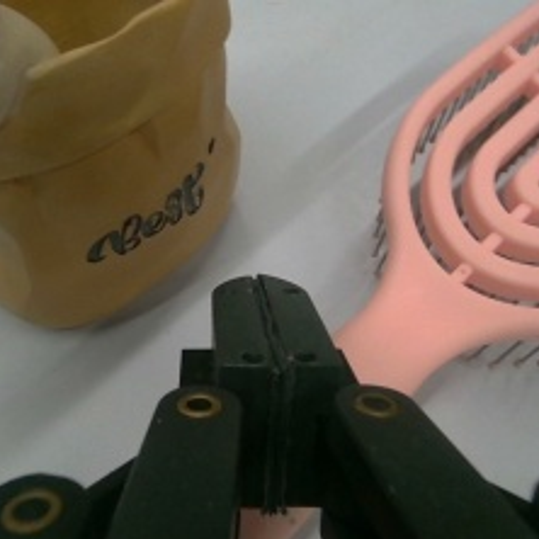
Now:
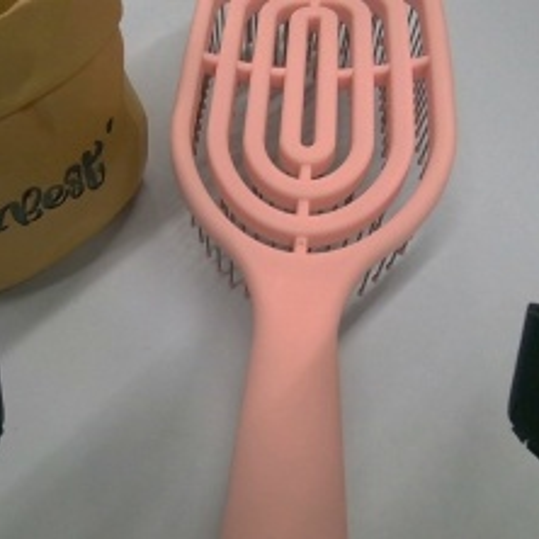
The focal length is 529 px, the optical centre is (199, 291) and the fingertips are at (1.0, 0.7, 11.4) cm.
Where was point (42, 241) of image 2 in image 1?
[136, 271]
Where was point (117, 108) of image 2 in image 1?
[219, 127]
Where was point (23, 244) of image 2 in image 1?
[117, 274]
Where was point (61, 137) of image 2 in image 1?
[166, 161]
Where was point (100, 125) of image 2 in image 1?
[203, 146]
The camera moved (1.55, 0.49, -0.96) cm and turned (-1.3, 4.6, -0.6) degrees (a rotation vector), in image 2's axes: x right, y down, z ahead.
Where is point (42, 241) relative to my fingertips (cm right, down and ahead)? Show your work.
In image 1: (136, 271)
Lens distortion: small
Without the rotation = (136, 271) rotated by (1.3, -4.6, 0.6) degrees = (93, 258)
Parallax in x = 93 - 42 = 51 px
Pixels from centre = 93 - 199 = -106 px
Depth = (focal length * move right - pixels from centre * move ahead) / parallax = (529 * 1.55 - (-106) * (-0.96)) / 51 = (819.95 - 101.76) / 51 = 718.19 / 51 = 14.1 cm
Right of the camera = (x - centre x) * depth / focal length = (42 - 199) * 14.1 / 529 = -4.2 cm
Down from the camera = (y - centre y) * depth / focal length = (241 - 291) * 14.1 / 529 = -1.3 cm
Offset = (right, down, depth) - fingertips = (-4.2, -1.3, 14.1) - (1.0, 0.7, 11.4) = (-5.2, -2.0, 2.7) cm
Between the fingers? no
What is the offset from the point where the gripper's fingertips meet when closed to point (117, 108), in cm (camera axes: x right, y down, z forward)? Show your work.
In image 1: (219, 127)
Lens distortion: small
Without the rotation = (219, 127) rotated by (1.3, -4.6, 0.6) degrees = (178, 114)
Parallax in x = 178 - 117 = 61 px
Pixels from centre = 178 - 199 = -21 px
Depth = (focal length * move right - pixels from centre * move ahead) / parallax = (529 * 1.55 - (-21) * (-0.96)) / 61 = (819.95 - 20.16) / 61 = 799.79 / 61 = 13.1 cm
Right of the camera = (x - centre x) * depth / focal length = (117 - 199) * 13.1 / 529 = -2.0 cm
Down from the camera = (y - centre y) * depth / focal length = (108 - 291) * 13.1 / 529 = -4.5 cm
Offset = (right, down, depth) - fingertips = (-2.0, -4.5, 13.1) - (1.0, 0.7, 11.4) = (-3.0, -5.2, 1.7) cm
Between the fingers? no
